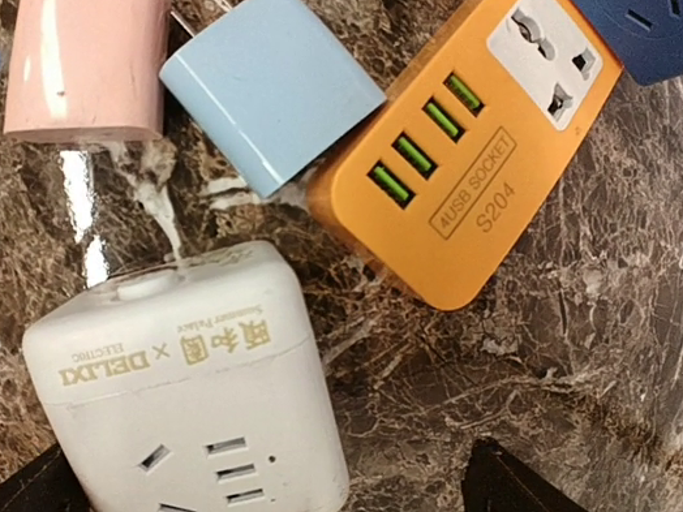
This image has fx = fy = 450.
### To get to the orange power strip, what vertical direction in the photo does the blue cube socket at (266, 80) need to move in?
down

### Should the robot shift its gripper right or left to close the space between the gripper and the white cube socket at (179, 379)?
left

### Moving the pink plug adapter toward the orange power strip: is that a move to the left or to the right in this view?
right

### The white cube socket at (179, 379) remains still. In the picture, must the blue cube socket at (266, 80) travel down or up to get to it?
down

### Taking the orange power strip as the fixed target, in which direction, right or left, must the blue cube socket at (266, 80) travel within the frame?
right

